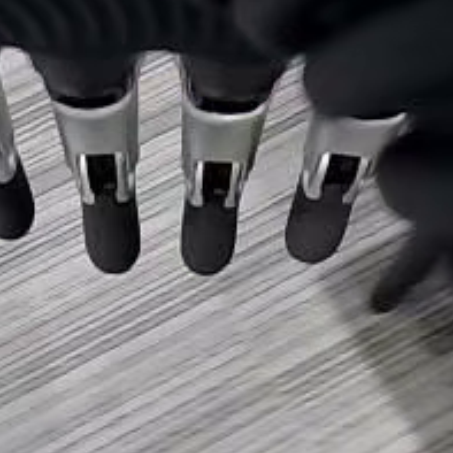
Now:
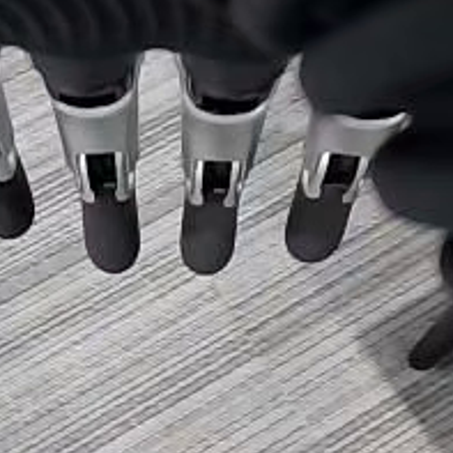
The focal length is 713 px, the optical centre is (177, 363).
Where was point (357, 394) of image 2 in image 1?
[313, 335]
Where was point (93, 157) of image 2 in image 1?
on the gripper
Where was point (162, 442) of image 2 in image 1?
[116, 376]
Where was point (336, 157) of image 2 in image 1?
on the gripper
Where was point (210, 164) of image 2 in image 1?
on the gripper
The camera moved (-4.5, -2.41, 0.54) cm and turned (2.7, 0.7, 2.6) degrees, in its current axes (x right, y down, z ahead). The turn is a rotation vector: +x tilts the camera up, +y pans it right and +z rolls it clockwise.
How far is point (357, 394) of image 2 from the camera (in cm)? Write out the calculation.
Match in image 1: (313, 335)
Lens distortion: small
With the camera's turn undone = (313, 335) rotated by (-2.7, -0.7, -2.6) degrees = (303, 363)
Shift in x = 303 − 357 = -54 px
Pixels from centre = 303 − 177 = 126 px
Depth = (focal length × move right − pixels from centre × move ahead) / shift = (713 × (-4.5) − 126 × 0.54) / (-54) = (-3208.5 − 68.04) / (-54) = -3276.54 / (-54) = 60.7 cm
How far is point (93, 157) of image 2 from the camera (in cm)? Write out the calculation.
Match in image 1: it moves with the camera, so can't triangulate
Depth by eye ≈ 14.9 cm
